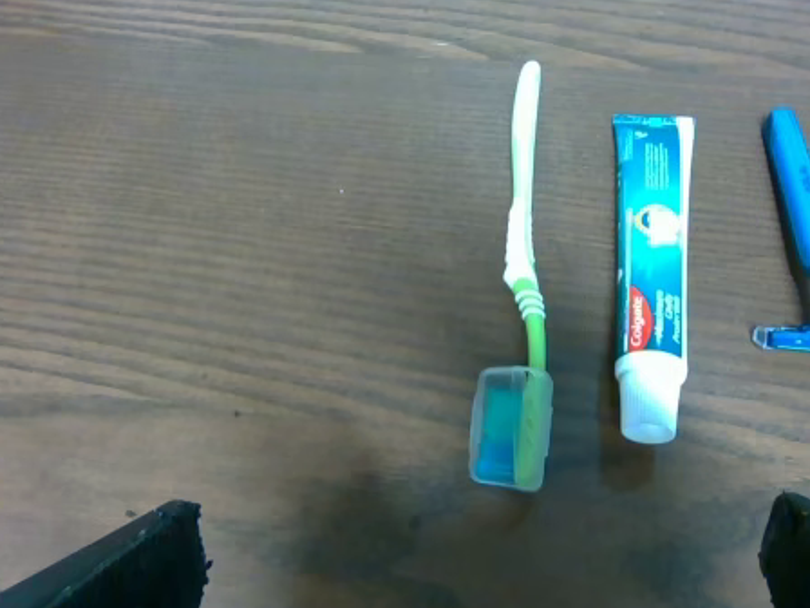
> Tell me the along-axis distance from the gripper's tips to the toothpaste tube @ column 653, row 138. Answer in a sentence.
For the fingertips to be even with the toothpaste tube @ column 653, row 138, the arm must advance 0.171 metres.
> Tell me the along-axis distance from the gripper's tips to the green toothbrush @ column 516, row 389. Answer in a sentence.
For the fingertips to be even with the green toothbrush @ column 516, row 389, the arm must advance 0.083 metres.
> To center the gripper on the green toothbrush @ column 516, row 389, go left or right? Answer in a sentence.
The green toothbrush @ column 516, row 389 is positioned to the gripper's right.
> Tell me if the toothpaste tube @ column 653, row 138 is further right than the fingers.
yes
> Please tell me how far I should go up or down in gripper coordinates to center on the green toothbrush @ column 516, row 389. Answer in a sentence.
In the gripper's own frame, the vertical correction needed to align with the green toothbrush @ column 516, row 389 is 0.027 metres down.
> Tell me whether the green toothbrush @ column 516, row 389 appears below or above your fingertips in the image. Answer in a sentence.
In the image, the green toothbrush @ column 516, row 389 is above the fingertips.
